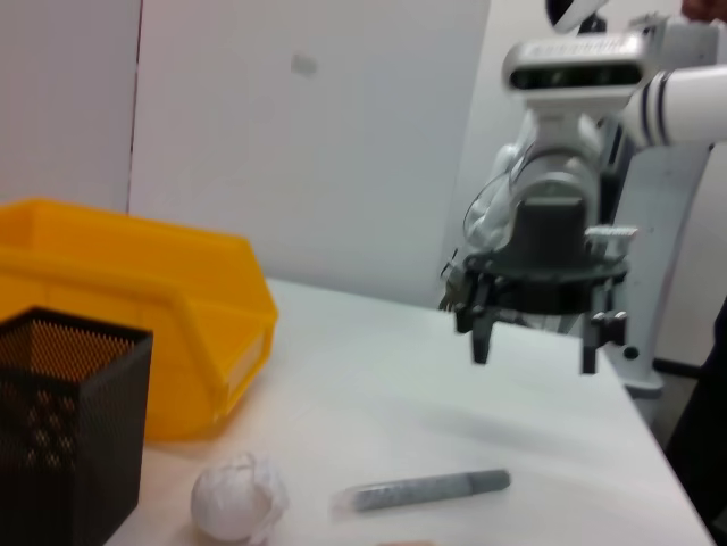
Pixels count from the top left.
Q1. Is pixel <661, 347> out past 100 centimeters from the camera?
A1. yes

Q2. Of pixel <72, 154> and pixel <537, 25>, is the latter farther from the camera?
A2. yes

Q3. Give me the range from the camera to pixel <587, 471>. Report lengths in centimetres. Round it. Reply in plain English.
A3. The distance between the lens and pixel <587, 471> is 52 centimeters.

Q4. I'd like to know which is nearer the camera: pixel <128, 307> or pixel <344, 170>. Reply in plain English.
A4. Between pixel <128, 307> and pixel <344, 170>, the one that comes first in depth is pixel <128, 307>.

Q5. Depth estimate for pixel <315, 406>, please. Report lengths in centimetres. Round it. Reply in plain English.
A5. From where the picture was taken, pixel <315, 406> is about 55 centimeters away.

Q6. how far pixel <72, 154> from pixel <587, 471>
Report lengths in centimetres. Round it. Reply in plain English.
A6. From pixel <72, 154> to pixel <587, 471> it is 58 centimeters.

